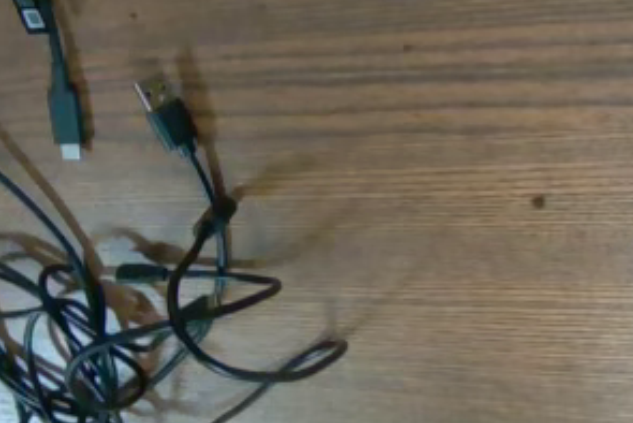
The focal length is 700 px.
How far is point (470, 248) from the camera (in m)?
0.266
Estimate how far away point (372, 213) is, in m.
0.274
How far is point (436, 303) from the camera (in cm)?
27.8
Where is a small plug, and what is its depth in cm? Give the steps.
Location: (168, 110)
Edges: (151, 81), (188, 156)
Size in the image = sqrt((188 - 151)^2 + (156 - 81)^2) = 84 px
Physical size ≈ 3.5 cm
Distance = focal length * physical size / size in the image = 700 * 3.5 / 84 = 29.2 cm
